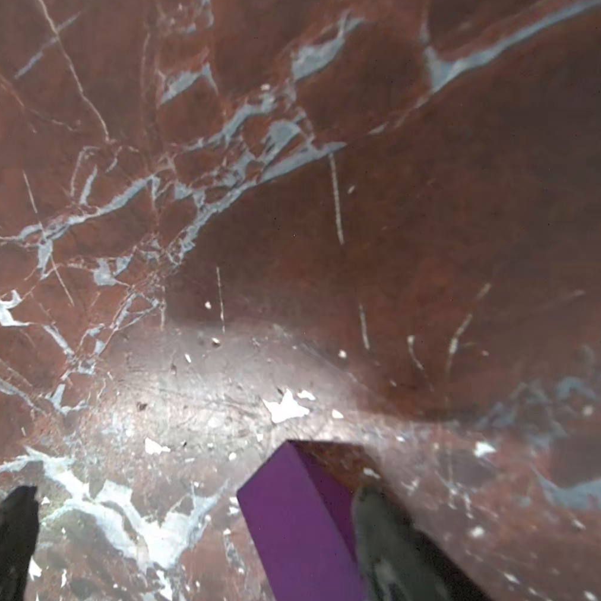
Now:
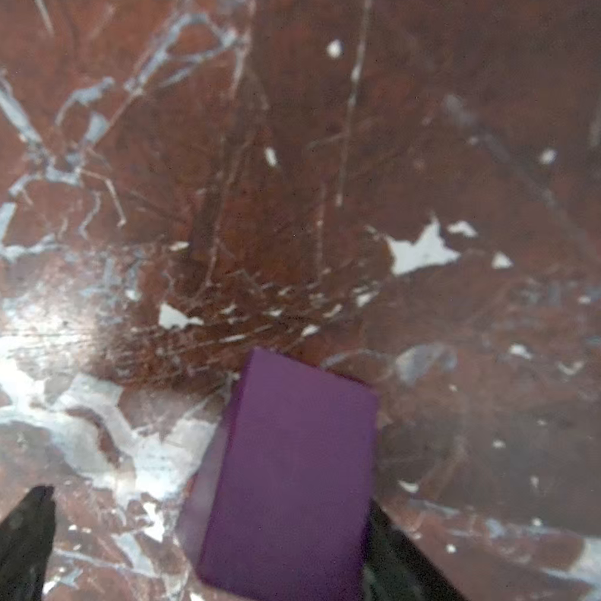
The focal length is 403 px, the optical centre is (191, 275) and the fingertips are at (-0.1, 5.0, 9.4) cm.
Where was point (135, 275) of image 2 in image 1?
[129, 422]
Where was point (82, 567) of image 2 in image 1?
out of view
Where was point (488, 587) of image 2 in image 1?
out of view
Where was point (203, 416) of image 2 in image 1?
[181, 510]
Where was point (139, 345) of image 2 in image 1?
[137, 463]
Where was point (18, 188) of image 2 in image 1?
[65, 376]
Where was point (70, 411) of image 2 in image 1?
[104, 504]
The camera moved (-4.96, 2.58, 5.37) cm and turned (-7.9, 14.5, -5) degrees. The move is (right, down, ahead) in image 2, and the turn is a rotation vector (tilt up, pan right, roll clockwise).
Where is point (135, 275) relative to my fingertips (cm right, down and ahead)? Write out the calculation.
Match in image 1: (129, 422)
Lens distortion: small
With the camera's turn undone = (129, 422) rotated by (7.9, -14.5, 5) degrees = (12, 360)
Parallax in x = 12 - 135 = -123 px
Pixels from centre = 12 - 191 = -179 px
Depth = (focal length * move right - pixels from centre * move ahead) / parallax = (403 * (-4.96) - (-179) * 5.37) / (-123) = (-1998.88 - (-961.23)) / (-123) = -1037.65 / (-123) = 8.4 cm
Right of the camera = (x - centre x) * depth / focal length = (135 - 191) * 8.4 / 403 = -1.2 cm
Down from the camera = (y - centre y) * depth / focal length = (275 - 275) * 8.4 / 403 = 0.0 cm
From the fingertips = (right, down, depth) - fingertips = (-1.2, 0.0, 8.4) - (-0.1, 5.0, 9.4) = (-1.1, -5.0, -1.0) cm
Would closing now pinch that exact spot? no
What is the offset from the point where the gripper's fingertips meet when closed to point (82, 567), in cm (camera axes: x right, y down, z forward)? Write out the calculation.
Match in image 1: out of view, so can't triangulate
Depth: about 11.7 cm
Right of the camera: about -3.1 cm
Down from the camera: about 7.9 cm
From the fingertips = (right, down, depth) - fingertips = (-3.1, 7.9, 11.7) - (-0.1, 5.0, 9.4) = (-3.0, 2.9, 2.3) cm
Would closing now pinch that exact spot? no
